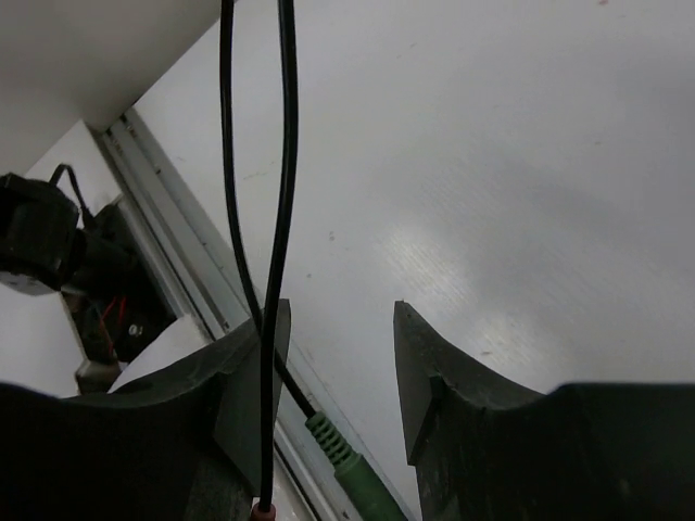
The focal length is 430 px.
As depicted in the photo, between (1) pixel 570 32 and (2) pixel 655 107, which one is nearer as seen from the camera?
(2) pixel 655 107

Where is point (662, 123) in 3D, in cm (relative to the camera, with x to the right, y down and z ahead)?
(22.0, -9.7, 30.4)

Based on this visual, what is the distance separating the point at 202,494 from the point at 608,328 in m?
0.27

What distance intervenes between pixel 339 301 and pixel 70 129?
1.715ft

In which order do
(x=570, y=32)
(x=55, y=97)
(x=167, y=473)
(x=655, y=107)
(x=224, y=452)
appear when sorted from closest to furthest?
1. (x=167, y=473)
2. (x=224, y=452)
3. (x=655, y=107)
4. (x=570, y=32)
5. (x=55, y=97)

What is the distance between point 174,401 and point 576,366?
0.27 meters

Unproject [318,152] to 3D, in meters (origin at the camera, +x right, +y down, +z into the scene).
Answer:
(-0.038, -0.103, 0.421)

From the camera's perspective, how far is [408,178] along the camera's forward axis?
37.0 cm

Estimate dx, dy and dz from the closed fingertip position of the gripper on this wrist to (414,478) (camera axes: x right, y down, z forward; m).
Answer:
(0.044, 0.130, 0.137)

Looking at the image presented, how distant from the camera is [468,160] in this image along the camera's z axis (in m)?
0.35

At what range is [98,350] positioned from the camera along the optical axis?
1.414ft

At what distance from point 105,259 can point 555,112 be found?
1.416ft

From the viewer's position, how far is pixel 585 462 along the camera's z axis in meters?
0.04

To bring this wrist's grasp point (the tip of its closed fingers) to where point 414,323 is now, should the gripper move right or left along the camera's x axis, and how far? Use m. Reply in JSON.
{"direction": "right", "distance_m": 0.022}

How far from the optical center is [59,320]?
0.48 m

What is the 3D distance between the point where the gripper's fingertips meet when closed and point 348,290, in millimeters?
207

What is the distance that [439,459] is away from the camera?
0.08 meters

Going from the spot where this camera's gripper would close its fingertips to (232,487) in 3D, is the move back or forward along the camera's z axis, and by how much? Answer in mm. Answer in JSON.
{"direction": "back", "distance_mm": 59}

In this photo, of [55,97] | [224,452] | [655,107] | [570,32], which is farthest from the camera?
[55,97]

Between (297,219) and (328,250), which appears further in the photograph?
(297,219)

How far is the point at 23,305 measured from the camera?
514 mm

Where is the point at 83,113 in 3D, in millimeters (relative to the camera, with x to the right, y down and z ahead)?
(-393, -206, 604)

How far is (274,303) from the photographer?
0.13m

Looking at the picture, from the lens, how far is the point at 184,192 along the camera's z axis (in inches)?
18.89

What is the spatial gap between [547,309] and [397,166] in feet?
0.57

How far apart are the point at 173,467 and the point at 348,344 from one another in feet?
0.92
